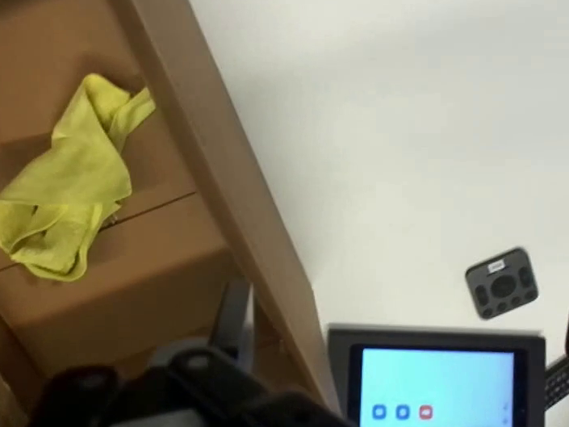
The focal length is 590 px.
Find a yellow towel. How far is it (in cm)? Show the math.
Pixel: (77, 169)
Edges: (21, 265), (123, 90)
Span in pixels = √((123 − 21)² + (265 − 90)²) = 203 px
Actual span ≈ 19.7 cm
Distance from the camera = focal length × actual span / span in pixels = 590 × 19.7 / 203 = 57.3 cm
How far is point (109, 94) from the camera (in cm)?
59.2
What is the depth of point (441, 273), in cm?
76.1
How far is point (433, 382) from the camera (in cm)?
79.8
